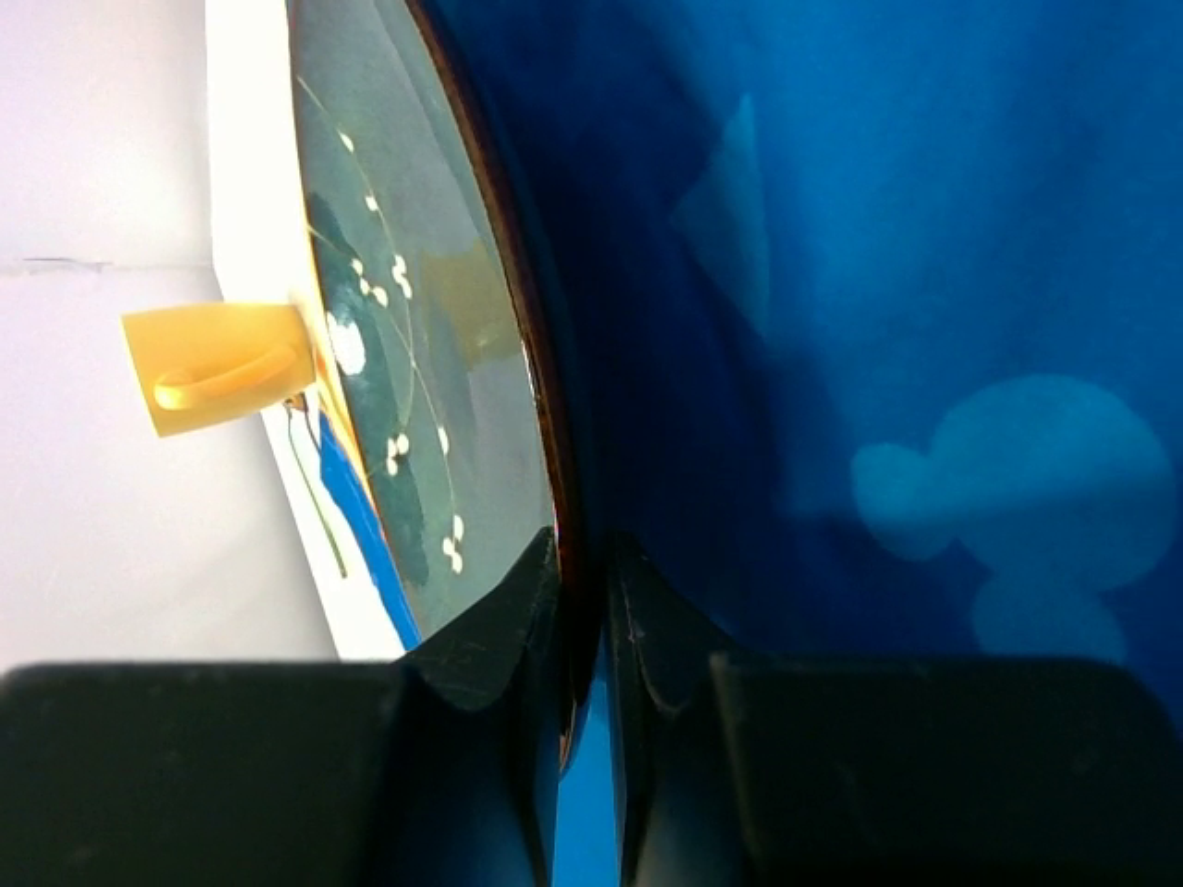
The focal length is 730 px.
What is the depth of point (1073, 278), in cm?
7.3
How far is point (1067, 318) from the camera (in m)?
0.074
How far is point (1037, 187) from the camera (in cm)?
7.3
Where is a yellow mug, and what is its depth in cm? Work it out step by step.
Pixel: (215, 361)
Endpoints: (209, 304), (237, 417)
Size in the image = sqrt((237 - 209)^2 + (417 - 304)^2) = 116 px
Physical size ≈ 7.4 cm
Distance from the camera = focal length * physical size / size in the image = 730 * 7.4 / 116 = 46.6 cm
